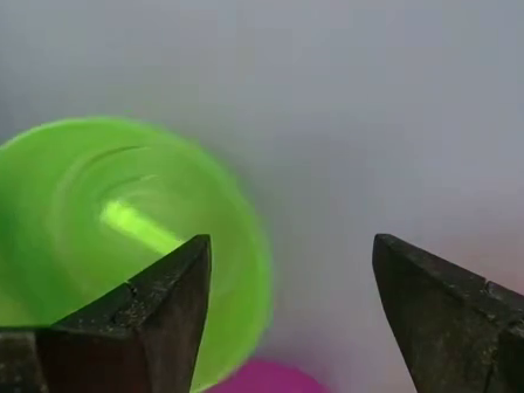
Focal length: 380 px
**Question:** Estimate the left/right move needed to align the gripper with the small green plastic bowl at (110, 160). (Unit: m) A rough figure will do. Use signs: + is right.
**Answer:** -0.08

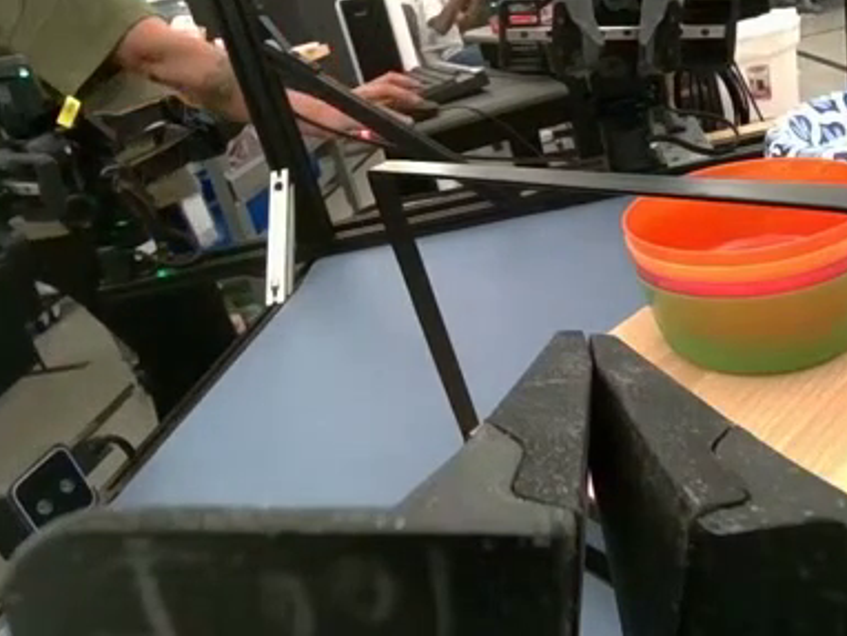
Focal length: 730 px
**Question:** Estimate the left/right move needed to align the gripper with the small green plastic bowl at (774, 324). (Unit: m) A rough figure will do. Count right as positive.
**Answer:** 0.09

